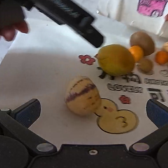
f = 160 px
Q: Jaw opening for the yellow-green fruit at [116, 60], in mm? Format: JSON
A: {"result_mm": 60}
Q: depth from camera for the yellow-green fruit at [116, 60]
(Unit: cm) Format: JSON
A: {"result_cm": 26.3}
